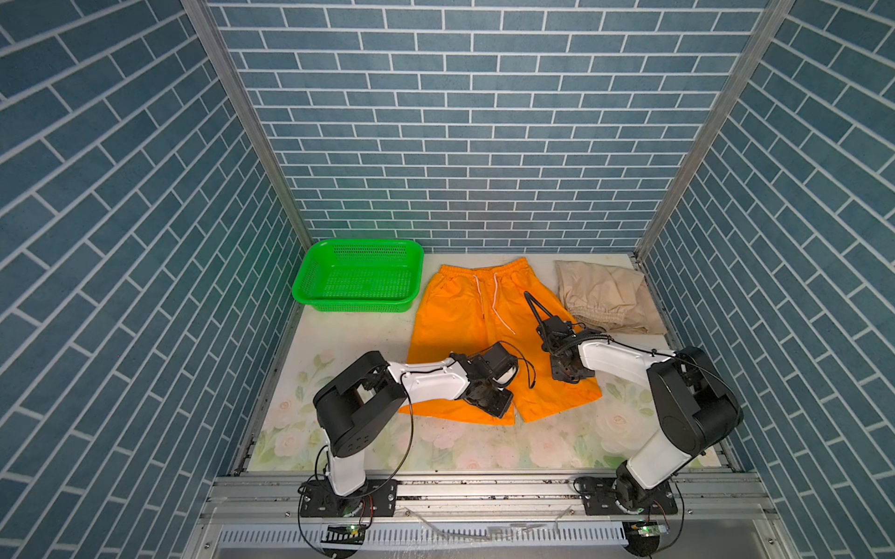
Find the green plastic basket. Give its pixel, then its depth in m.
(341, 276), 1.182 m
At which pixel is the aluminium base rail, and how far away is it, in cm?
(249, 516), 75.3 cm
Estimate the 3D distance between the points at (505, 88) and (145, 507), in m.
1.130
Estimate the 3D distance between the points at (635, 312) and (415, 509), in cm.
82.1
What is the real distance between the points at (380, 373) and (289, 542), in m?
0.495
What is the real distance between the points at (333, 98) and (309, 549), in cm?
102.3
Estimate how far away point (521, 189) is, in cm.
108.0
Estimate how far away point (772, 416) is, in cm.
74.3
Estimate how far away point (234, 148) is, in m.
0.863
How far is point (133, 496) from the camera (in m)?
0.582
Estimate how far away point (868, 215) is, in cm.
56.6
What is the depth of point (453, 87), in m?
0.851
